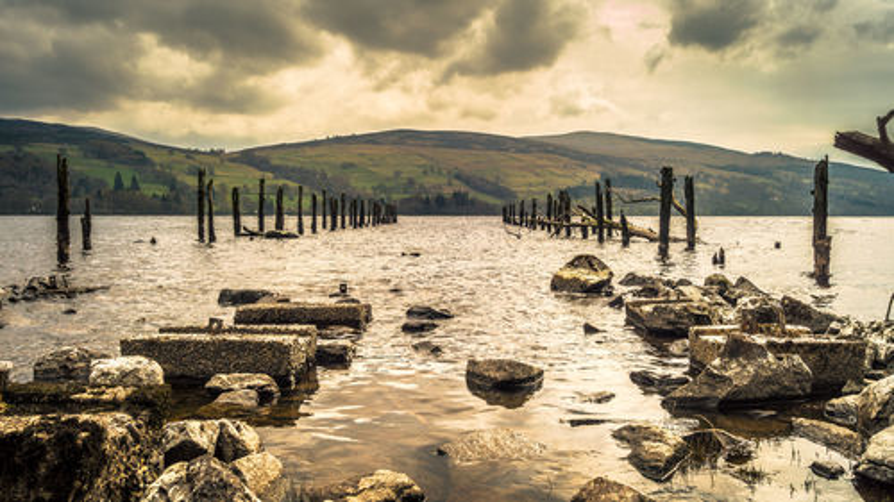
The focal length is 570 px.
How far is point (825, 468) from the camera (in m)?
4.949
